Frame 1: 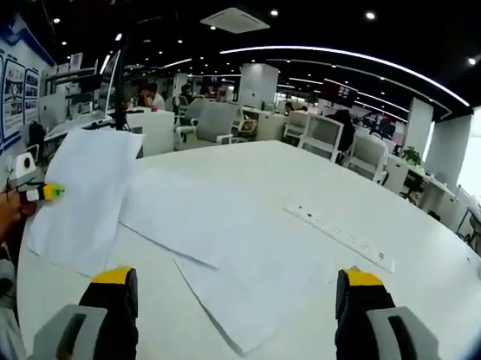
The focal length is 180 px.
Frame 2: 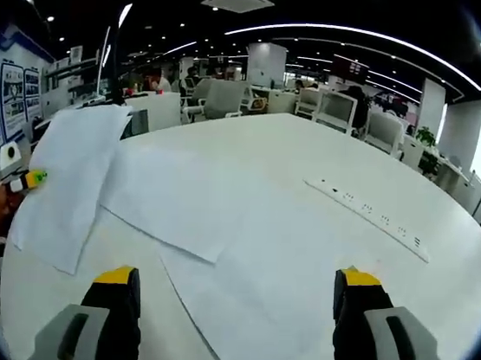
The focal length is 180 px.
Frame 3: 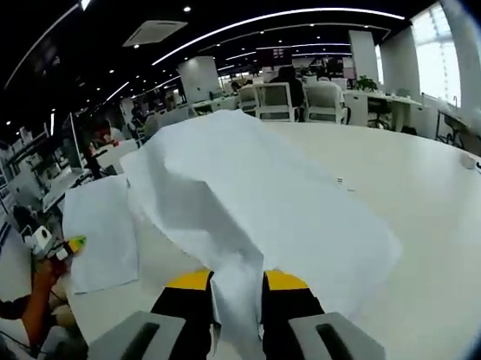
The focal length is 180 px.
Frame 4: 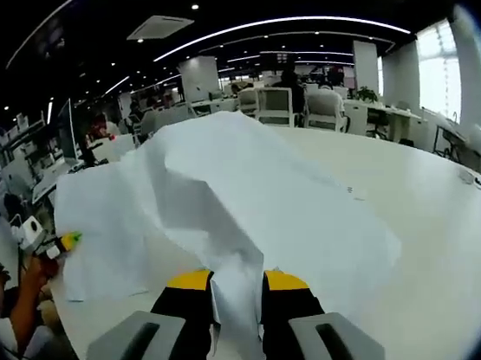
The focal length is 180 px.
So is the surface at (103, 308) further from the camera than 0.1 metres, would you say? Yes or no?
yes
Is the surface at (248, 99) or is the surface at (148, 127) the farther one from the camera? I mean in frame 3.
surface at (248, 99)
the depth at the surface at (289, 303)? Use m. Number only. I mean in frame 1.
0.19
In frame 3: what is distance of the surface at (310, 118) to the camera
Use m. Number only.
2.22
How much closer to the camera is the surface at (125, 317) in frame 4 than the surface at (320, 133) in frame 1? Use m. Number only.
1.86
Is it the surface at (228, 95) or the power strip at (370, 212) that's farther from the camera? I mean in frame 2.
surface at (228, 95)
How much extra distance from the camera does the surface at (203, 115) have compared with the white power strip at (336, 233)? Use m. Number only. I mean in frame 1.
1.72
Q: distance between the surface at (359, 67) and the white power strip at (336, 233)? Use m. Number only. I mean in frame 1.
5.52
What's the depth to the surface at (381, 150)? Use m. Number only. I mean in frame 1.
1.64
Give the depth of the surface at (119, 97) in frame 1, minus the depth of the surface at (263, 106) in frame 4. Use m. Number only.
-1.66
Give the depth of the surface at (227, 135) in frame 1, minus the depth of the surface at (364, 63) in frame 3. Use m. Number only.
-1.66
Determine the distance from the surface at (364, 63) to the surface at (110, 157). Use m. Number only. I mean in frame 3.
6.11
